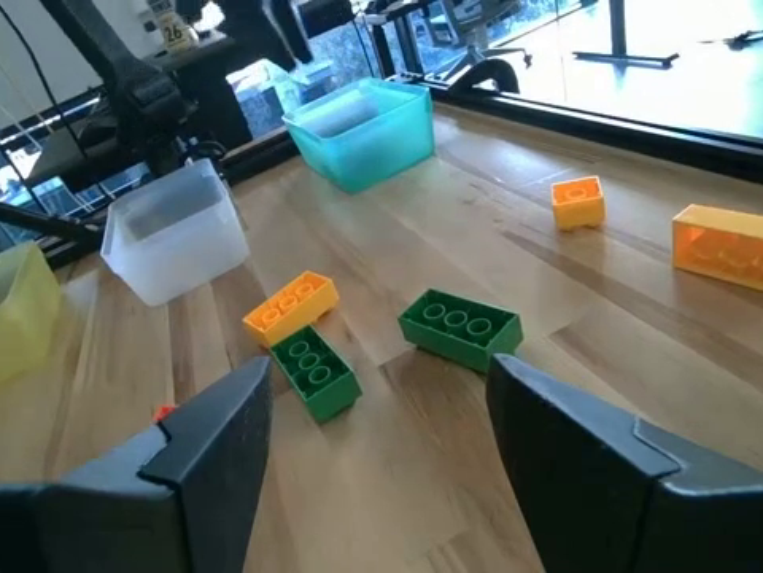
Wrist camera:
**Question:** Taking the orange-yellow brick at (x=576, y=196) as reference, does the orange-yellow block at (x=757, y=252) lie to the right or left of it in the picture?
A. right
B. left
**Answer:** A

**Question:** Does a leftward translation of the gripper move it away from the green block at (x=457, y=327)?
A. Yes
B. No
**Answer:** A

**Question:** Which direction on screen, down or up, brings the orange-yellow brick at (x=576, y=196) to the green block at (x=457, y=327)?
A. up
B. down
**Answer:** B

